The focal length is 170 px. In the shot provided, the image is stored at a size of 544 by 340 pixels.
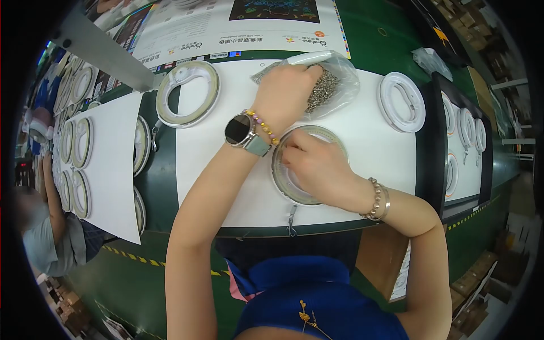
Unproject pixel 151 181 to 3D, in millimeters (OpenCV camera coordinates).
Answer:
(-254, 13, 268)

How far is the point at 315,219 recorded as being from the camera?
29.1 centimetres

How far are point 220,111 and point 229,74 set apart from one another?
76mm

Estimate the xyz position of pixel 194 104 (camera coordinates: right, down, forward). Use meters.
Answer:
(-0.159, -0.128, 0.269)

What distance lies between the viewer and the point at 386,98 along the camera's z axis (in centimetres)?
27.6

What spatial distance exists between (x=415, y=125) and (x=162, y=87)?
0.52 meters

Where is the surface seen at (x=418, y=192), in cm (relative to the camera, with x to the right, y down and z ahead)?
(31.6, 4.0, 31.0)

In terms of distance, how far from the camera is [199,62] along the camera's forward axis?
0.24 m

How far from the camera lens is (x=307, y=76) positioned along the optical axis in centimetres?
18.6

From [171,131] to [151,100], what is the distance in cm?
9.4

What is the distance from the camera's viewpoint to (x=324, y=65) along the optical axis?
26.9 centimetres

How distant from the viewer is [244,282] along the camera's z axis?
36.6 centimetres

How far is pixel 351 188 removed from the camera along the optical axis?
198 mm

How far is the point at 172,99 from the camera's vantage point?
25.8cm

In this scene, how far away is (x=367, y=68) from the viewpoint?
1.225 feet
